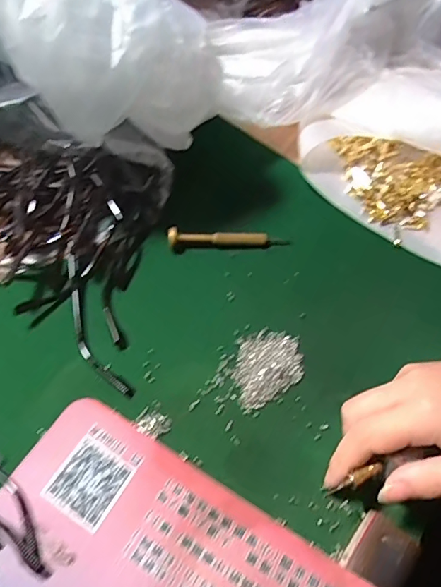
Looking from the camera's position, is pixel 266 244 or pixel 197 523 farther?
pixel 266 244

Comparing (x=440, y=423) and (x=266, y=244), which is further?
(x=266, y=244)

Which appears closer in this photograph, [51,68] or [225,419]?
[51,68]

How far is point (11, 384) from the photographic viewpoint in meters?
0.304

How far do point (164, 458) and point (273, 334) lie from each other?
4.35 inches

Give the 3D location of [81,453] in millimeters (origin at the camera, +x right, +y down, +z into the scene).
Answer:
(-83, 95, 281)

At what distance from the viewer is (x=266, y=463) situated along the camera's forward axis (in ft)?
0.949

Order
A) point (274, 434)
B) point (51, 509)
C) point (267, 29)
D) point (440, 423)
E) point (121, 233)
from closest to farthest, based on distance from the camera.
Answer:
point (440, 423) < point (51, 509) < point (274, 434) < point (121, 233) < point (267, 29)

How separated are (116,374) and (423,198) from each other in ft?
0.938

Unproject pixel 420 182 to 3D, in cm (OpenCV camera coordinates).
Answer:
(17.4, -9.7, 41.1)

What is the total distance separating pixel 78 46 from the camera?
258 millimetres

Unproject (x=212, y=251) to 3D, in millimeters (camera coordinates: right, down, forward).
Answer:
(-6, -32, 354)

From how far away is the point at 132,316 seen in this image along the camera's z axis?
0.329 m

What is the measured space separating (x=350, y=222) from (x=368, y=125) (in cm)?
9.3

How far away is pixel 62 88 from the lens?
274 mm

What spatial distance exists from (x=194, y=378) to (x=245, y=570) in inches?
4.48

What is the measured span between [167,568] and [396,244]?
0.280m

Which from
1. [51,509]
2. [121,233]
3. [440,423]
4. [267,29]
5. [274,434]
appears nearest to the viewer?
[440,423]

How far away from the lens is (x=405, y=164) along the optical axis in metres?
0.415

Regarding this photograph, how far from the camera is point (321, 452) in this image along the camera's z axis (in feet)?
0.961

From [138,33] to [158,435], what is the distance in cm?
23.4

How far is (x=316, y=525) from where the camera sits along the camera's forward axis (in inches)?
10.81

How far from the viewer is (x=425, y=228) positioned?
1.267ft
